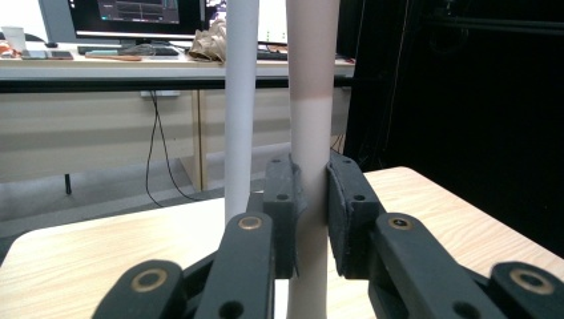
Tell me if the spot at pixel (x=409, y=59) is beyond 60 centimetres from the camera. Yes.
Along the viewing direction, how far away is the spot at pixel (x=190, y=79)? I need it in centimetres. 104.3 centimetres.
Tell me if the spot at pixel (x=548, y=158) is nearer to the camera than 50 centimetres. No.
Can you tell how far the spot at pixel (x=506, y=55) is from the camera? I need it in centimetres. 111.8 centimetres.
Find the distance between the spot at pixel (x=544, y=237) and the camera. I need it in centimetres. 106.9 centimetres.
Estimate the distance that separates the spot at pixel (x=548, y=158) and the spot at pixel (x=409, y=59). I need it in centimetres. 71.2 centimetres.
